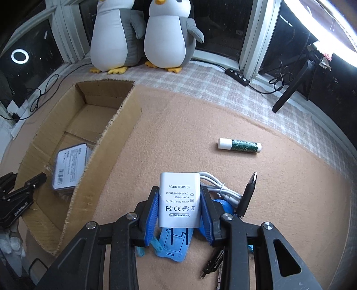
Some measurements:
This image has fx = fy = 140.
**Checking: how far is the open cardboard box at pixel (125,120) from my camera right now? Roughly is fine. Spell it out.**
Seven inches

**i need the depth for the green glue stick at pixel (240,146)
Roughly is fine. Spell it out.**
Seven inches

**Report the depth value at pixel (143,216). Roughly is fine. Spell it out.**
Three inches

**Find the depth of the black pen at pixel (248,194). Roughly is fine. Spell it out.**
Five inches

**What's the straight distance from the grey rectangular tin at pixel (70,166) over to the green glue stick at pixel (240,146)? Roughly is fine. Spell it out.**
Ten inches

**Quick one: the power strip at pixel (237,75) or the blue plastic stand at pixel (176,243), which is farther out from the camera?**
The power strip

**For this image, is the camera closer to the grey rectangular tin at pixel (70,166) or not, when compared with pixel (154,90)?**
Yes

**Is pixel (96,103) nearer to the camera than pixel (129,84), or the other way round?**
Pixel (129,84)

